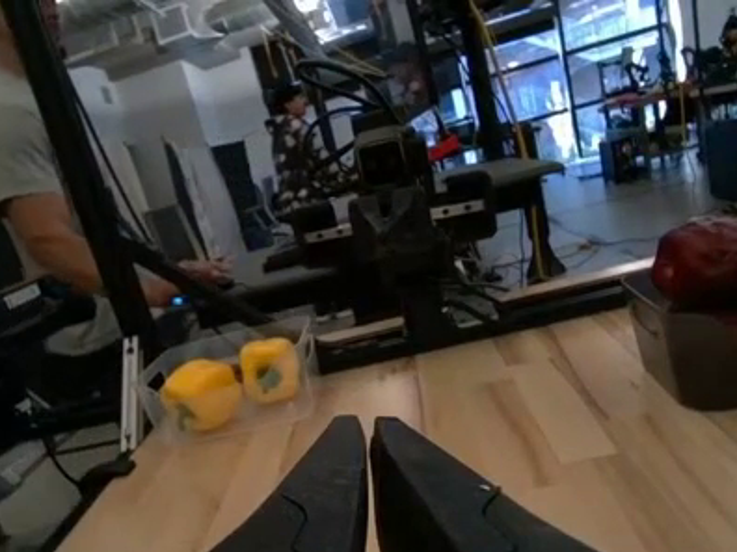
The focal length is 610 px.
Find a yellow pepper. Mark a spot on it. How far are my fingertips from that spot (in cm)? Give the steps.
Where the fingertips would meet: pixel (372, 442), depth ≈ 10.9 cm
Yellow pepper: pixel (200, 393), depth ≈ 65.2 cm
Forward = object depth - fingertip depth = 65.2 - 10.9 = 54.3 cm
Right of the fingertips ≈ -13.3 cm
Down from the fingertips ≈ 4.0 cm
Straight-line distance = √(forward² + right² + down²) = √(54.3² + (-13.3)² + 4.0²) = 56.0 cm
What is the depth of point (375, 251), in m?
0.537
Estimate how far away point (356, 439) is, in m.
0.094
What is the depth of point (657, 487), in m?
0.387
